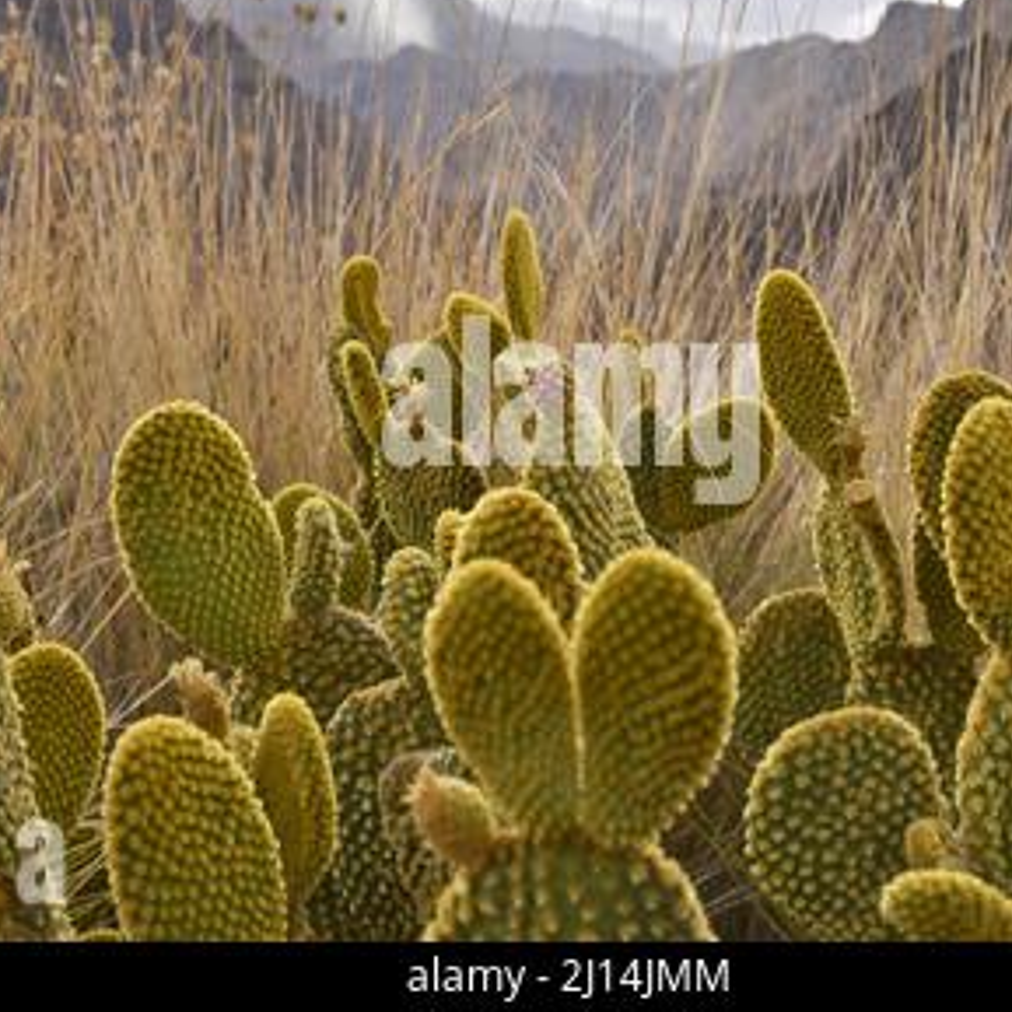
The width of the green cactus pad at (649, 695) is 0.044 meters.
The estimate for the length of the green cactus pad at (649, 695) is 0.081 meters.
